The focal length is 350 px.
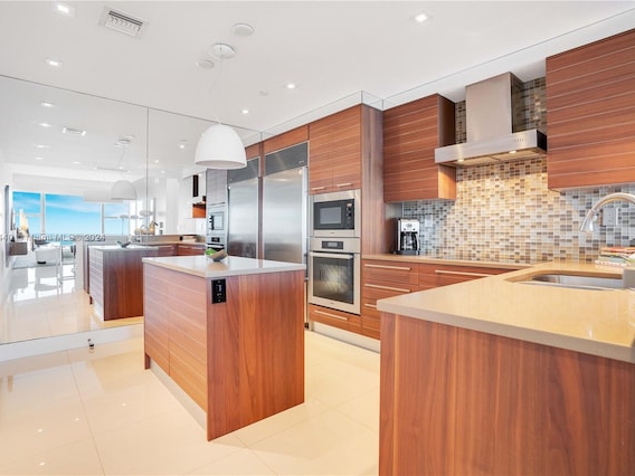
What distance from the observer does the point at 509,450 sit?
808 mm

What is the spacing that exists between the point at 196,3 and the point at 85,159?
2.85 m

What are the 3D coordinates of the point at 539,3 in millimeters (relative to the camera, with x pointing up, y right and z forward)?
(1492, 1415, 2245)

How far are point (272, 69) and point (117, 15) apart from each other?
120 cm

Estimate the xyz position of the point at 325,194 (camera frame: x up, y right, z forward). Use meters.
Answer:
(0.47, 0.09, 3.90)

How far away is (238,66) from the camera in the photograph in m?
3.04

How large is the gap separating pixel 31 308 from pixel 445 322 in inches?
168

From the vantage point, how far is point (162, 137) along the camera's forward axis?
438 cm

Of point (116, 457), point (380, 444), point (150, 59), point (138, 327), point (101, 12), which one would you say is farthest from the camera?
point (138, 327)

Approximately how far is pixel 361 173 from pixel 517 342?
2870mm

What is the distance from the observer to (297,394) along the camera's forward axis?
2.32 metres

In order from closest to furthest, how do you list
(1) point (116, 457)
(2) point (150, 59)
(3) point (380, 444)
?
1. (3) point (380, 444)
2. (1) point (116, 457)
3. (2) point (150, 59)

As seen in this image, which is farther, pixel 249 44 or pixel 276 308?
pixel 249 44

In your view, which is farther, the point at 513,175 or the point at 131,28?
the point at 513,175

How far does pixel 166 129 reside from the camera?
171 inches

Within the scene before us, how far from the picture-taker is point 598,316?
883 mm

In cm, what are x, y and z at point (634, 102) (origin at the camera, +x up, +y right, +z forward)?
(87, 203, 225)

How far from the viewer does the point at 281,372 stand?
2.23 metres

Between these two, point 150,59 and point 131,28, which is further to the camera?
point 150,59

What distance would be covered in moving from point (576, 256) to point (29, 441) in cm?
384

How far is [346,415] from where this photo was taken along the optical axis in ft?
7.26

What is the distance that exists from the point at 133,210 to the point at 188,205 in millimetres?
1180

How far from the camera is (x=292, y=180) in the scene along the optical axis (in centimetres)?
430
